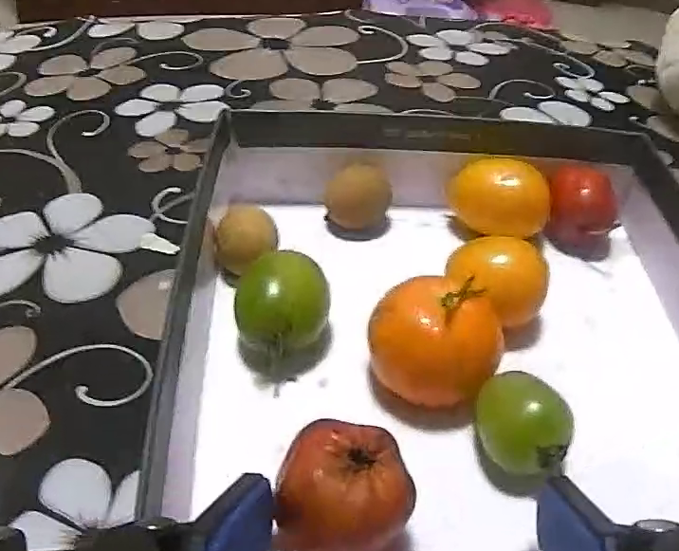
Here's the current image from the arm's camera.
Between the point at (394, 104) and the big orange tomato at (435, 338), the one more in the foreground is the big orange tomato at (435, 338).
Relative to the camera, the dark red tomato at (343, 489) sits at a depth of 6.0 inches.
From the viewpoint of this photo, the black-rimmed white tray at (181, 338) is 7.4 inches away.
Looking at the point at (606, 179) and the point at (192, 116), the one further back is the point at (192, 116).
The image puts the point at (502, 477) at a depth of 7.6 inches.
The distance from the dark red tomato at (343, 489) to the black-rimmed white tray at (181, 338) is 2.5 inches.
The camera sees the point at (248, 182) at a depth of 10.9 inches.
